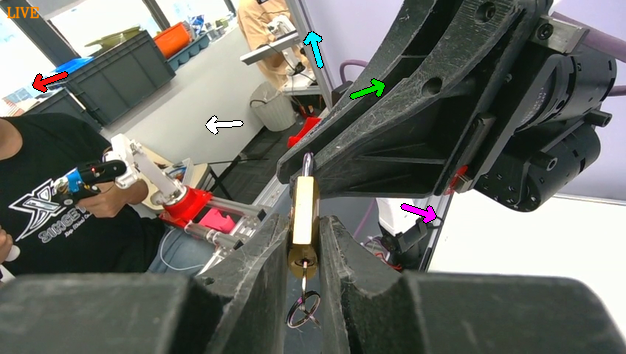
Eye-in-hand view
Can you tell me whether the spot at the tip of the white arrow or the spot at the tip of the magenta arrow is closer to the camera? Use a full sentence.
Measured from the camera, the closer of the spot at the tip of the white arrow and the spot at the tip of the magenta arrow is the spot at the tip of the magenta arrow.
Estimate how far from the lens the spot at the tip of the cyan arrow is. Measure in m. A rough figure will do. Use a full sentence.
The camera sees the spot at the tip of the cyan arrow at a depth of 0.7 m.
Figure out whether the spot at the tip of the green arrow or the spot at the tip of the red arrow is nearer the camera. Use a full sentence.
Checking the spot at the tip of the red arrow against the spot at the tip of the green arrow, the one with less depth is the spot at the tip of the green arrow.
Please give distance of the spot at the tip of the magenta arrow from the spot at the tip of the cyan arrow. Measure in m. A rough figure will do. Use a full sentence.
Taking depth into account, the spot at the tip of the magenta arrow and the spot at the tip of the cyan arrow are 0.5 m apart.
